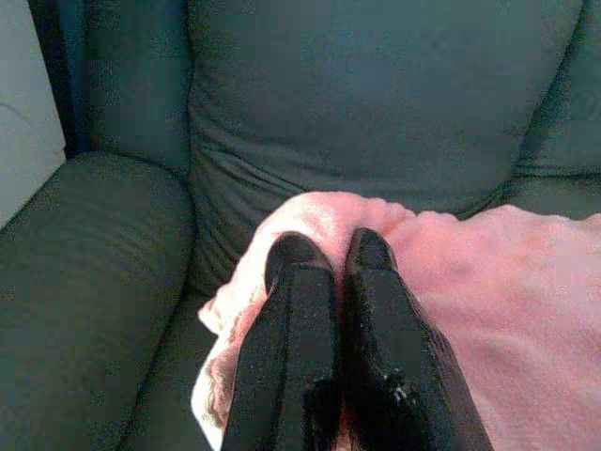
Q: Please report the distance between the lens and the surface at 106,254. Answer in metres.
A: 0.420 metres
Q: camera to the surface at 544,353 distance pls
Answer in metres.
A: 0.090 metres
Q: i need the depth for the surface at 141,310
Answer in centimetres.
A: 42.5 centimetres
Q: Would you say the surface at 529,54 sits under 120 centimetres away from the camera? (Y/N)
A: Y
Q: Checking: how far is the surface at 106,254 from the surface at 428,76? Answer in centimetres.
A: 43.4 centimetres
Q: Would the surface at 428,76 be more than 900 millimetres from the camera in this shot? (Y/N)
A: N
